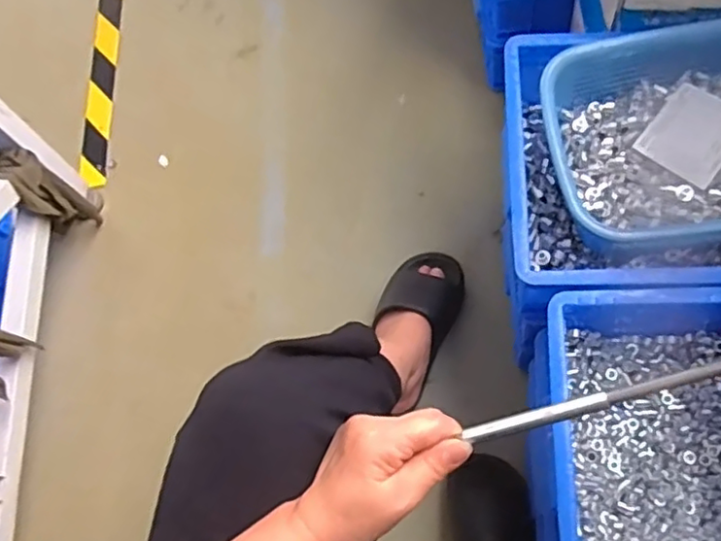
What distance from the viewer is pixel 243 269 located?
1.170m

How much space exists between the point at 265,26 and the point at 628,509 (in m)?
1.046

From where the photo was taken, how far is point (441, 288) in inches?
35.52

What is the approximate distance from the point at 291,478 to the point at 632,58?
0.600m

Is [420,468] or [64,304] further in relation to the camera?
[64,304]

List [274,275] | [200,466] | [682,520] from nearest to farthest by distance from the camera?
[200,466]
[682,520]
[274,275]

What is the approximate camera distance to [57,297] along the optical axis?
42.40 inches

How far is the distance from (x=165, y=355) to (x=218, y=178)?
0.323 metres

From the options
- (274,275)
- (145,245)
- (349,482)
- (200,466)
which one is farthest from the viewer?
(145,245)

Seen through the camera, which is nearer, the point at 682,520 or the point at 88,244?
the point at 682,520

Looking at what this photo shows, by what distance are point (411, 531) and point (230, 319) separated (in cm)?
55.0

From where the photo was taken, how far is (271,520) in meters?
0.406

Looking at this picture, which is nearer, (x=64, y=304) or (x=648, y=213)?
(x=648, y=213)

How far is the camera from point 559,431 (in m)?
0.552

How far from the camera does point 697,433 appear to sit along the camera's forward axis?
23.40 inches

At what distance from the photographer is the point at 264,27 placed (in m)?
1.248

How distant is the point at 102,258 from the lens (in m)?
1.103

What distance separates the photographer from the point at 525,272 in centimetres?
61.2

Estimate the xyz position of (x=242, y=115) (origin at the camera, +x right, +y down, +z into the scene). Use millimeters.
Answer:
(-196, -261, 1182)

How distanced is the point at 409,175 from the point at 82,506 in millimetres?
785

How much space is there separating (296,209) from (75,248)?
0.363 m

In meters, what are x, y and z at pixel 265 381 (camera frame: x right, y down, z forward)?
(-0.067, 0.083, 0.464)

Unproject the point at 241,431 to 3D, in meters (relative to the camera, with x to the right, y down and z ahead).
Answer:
(-0.081, 0.114, 0.442)
